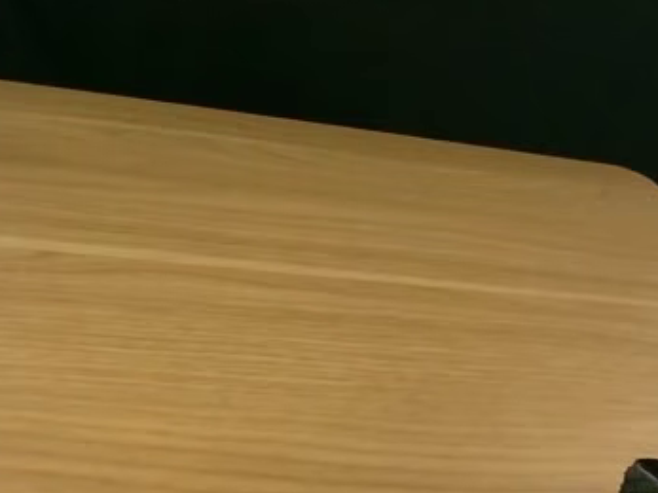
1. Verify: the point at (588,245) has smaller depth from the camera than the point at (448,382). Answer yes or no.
No.
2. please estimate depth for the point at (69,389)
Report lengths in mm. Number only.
310
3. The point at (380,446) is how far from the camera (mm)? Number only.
330
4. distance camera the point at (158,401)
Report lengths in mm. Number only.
318
